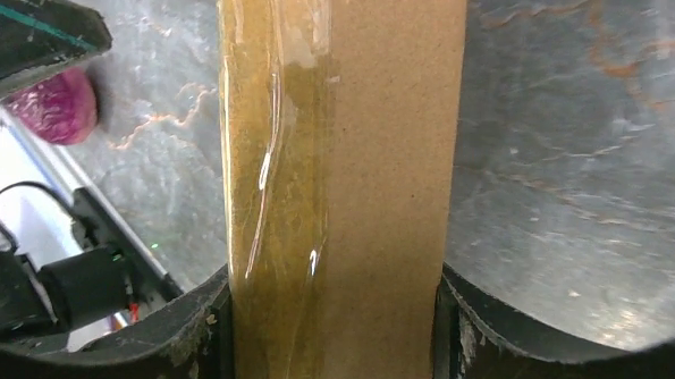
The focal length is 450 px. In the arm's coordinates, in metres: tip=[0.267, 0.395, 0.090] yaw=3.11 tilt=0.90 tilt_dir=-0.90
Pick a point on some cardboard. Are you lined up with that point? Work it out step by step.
Cardboard: pixel (344, 19)
Going straight down, the gripper lands at: (438, 209)
Offset right in the image ≈ 0.030 m, ignoring height (the point only appears left of the landing spot because of the viewpoint)
Offset up in the image ≈ 0.068 m
Image right, in the arm's axes = (cos(yaw), sin(yaw)) = (cos(3.11), sin(3.11)) = (-1.000, 0.032)
Image up, in the arm's axes = (-sin(yaw), cos(yaw)) = (-0.032, -1.000)
Move = offset right * image right + offset up * image up = 0.030 * (-1.000, 0.032) + 0.068 * (-0.032, -1.000) = (-0.032, -0.067) m
New position = tip + move = (0.267, 0.395) + (-0.032, -0.067) = (0.235, 0.328) m
Distance to move = sqrt((-0.032)^2 + (-0.067)^2) = 0.074 m
Lined up (within 0.02 m)? 0.074 >= 0.02, so no
